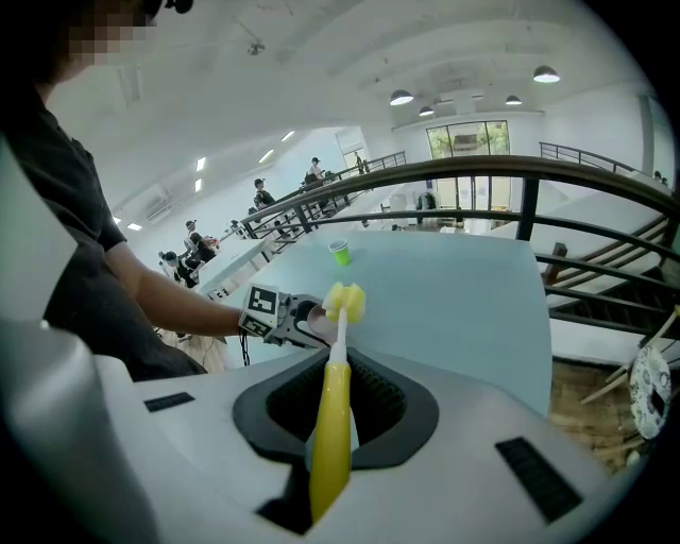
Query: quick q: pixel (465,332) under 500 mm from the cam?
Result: yes
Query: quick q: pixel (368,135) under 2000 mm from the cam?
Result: no
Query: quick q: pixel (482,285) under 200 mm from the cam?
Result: no
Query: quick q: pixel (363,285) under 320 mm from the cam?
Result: no
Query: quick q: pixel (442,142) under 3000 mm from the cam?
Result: no
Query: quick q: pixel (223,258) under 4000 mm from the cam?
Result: yes
